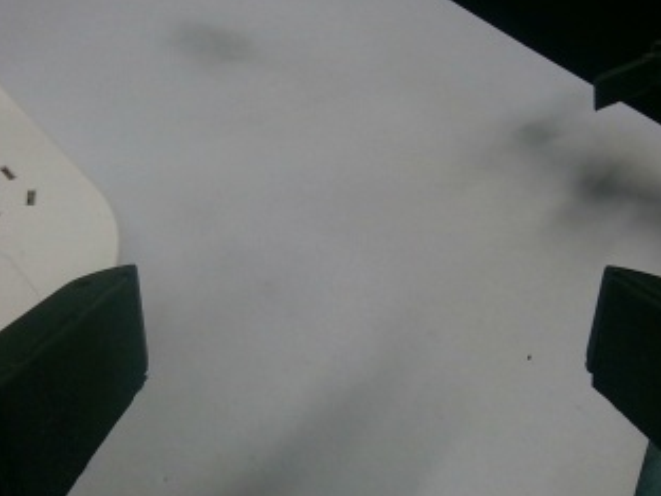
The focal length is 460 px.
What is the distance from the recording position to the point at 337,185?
0.260 metres

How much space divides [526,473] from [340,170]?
0.176m

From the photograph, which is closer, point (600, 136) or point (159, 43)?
point (159, 43)

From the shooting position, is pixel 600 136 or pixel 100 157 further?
pixel 600 136

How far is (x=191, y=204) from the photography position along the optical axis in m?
0.214

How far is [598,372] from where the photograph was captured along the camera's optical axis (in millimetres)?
84

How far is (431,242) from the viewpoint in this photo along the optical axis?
0.253 meters

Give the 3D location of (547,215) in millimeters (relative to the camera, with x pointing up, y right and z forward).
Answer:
(22, 147, 313)

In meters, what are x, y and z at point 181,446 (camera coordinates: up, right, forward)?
(-0.063, -0.048, 0.144)

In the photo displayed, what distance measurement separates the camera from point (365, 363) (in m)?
0.187

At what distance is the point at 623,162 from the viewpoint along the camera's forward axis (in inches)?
16.49

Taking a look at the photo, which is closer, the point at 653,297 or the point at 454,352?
the point at 653,297

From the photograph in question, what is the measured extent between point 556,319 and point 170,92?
25.1 centimetres

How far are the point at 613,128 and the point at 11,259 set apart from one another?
1.715 ft

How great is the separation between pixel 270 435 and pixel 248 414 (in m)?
0.010

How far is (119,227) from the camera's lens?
0.193 metres

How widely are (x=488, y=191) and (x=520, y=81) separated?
0.229 metres

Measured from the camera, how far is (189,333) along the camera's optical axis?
17.1 centimetres

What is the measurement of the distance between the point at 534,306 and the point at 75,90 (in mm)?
272

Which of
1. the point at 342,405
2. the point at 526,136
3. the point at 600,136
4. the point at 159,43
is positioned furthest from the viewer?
the point at 600,136

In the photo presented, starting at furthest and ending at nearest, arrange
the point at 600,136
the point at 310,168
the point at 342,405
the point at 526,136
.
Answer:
the point at 600,136
the point at 526,136
the point at 310,168
the point at 342,405

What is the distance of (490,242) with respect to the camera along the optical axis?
27.1 centimetres

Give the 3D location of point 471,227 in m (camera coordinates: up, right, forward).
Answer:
(0.012, 0.084, 0.274)
